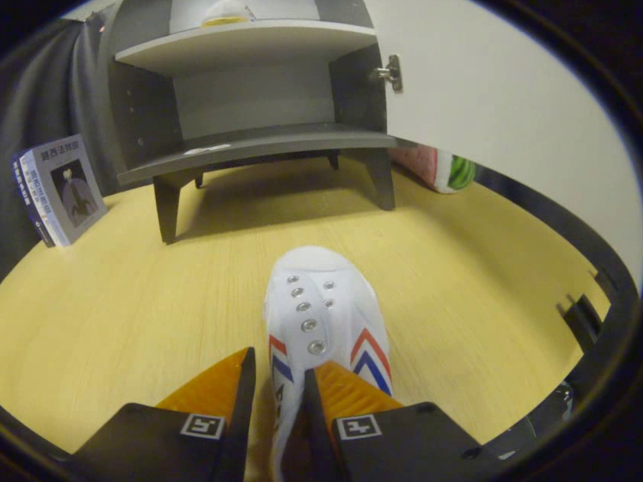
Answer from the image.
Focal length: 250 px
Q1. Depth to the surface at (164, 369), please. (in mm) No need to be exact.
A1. The depth is 151 mm.

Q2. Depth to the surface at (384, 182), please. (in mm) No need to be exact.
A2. The depth is 361 mm.

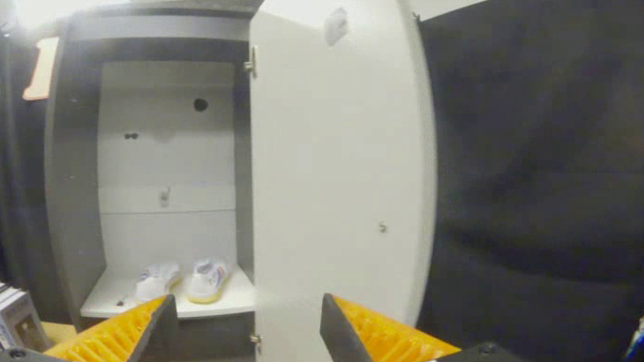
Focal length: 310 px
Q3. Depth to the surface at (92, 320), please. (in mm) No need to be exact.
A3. The depth is 385 mm.

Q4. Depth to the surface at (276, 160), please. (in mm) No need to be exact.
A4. The depth is 406 mm.

